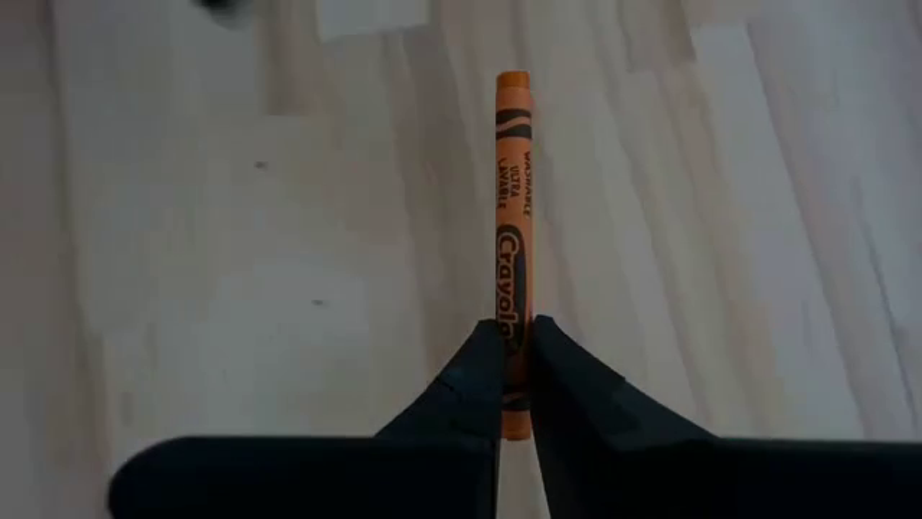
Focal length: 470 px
Measured end to end, the orange crayon is approximately 8.0cm.
The camera sees the orange crayon at a depth of 10.3cm.
